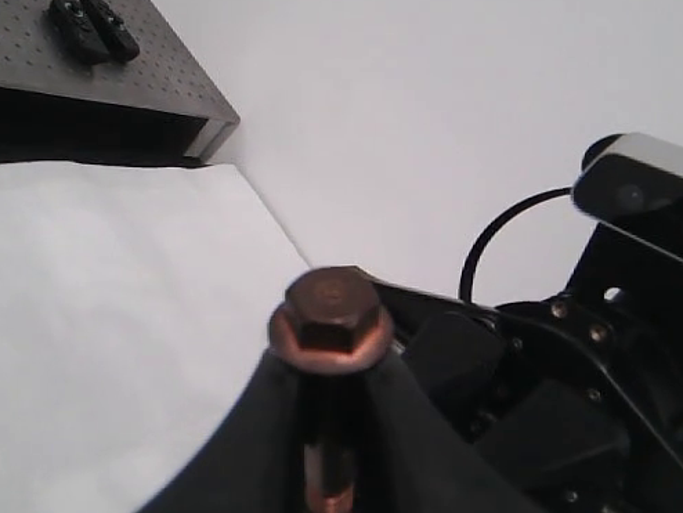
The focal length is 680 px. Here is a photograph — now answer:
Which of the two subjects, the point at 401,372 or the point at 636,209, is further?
the point at 636,209

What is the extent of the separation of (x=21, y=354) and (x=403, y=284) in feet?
1.534

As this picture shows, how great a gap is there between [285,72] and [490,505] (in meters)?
0.879

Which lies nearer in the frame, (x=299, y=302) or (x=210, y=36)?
(x=299, y=302)

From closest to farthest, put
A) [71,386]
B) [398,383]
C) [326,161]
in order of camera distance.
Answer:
[398,383], [71,386], [326,161]

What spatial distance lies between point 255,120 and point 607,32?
1.512 ft

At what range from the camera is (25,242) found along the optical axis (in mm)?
597

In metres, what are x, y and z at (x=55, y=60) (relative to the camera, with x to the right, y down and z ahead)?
(-0.303, -0.209, 0.710)

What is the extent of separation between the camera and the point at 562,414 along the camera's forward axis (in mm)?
180

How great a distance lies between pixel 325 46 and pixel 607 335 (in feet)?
2.383

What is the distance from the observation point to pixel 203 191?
86.7 cm

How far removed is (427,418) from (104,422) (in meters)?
0.498

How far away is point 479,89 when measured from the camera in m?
0.777

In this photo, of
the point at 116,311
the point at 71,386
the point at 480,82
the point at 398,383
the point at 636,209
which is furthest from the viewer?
the point at 480,82

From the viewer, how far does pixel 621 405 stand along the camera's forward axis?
0.199 metres

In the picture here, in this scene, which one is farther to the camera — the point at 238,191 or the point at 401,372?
the point at 238,191

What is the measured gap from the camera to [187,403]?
2.009ft

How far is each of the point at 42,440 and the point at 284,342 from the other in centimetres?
45.4

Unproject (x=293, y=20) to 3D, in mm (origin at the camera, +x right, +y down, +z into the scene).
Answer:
(-63, -312, 885)

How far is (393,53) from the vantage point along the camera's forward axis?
0.823 m

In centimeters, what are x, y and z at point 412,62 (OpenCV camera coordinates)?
(8.6, -23.3, 81.3)

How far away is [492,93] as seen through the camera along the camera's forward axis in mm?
771

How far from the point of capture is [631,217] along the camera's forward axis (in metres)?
0.204
